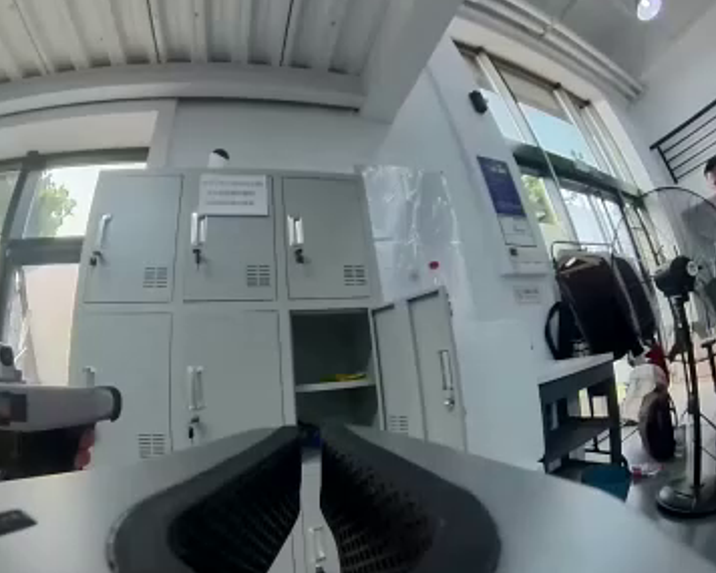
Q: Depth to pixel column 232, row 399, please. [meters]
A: The depth is 0.707 m.
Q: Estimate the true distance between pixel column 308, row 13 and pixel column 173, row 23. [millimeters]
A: About 721 mm.
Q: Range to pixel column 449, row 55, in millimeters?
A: I'd estimate 2459 mm.
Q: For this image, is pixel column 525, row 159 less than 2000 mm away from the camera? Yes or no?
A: No.
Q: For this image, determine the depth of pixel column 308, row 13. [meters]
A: The camera is 1.258 m from pixel column 308, row 13.
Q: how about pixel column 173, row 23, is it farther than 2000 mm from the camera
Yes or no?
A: No.
